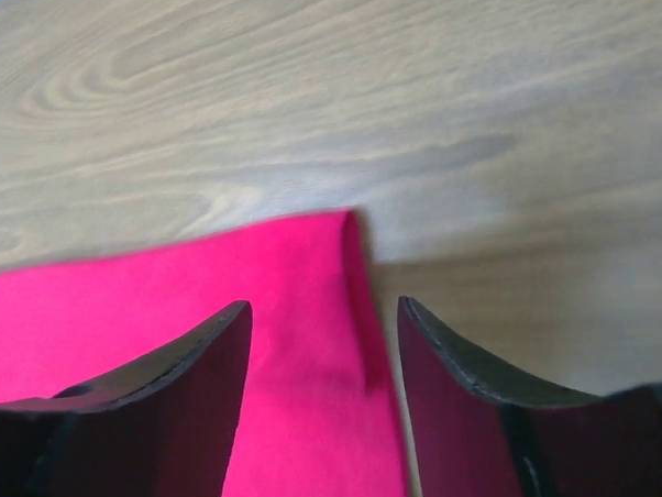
Which has the lower depth value, point [15, 247] or point [163, 65]?
Point [163, 65]

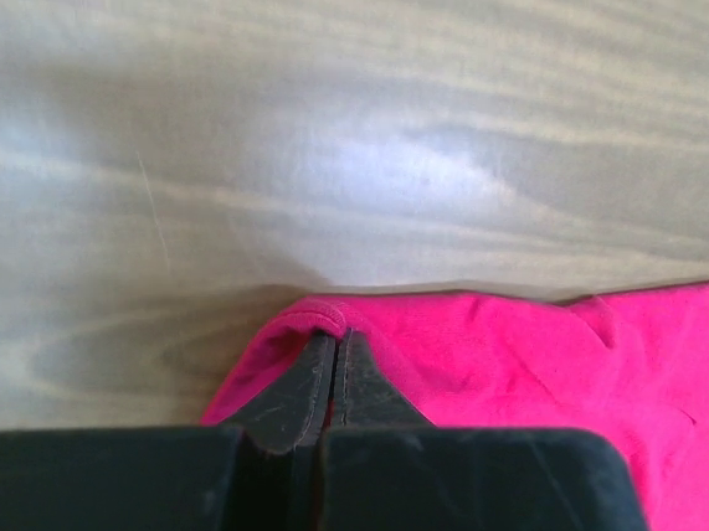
Which has the lower depth value, point [214, 66] or point [389, 116]?
Point [214, 66]

